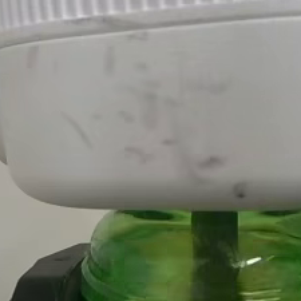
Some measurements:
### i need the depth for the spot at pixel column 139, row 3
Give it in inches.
2.2 inches

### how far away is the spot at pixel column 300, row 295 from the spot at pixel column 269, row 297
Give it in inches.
0.2 inches

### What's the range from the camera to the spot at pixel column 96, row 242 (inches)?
3.0 inches

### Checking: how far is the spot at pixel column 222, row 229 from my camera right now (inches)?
2.5 inches

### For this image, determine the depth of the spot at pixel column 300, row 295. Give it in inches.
2.6 inches

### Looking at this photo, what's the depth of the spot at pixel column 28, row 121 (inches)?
2.5 inches

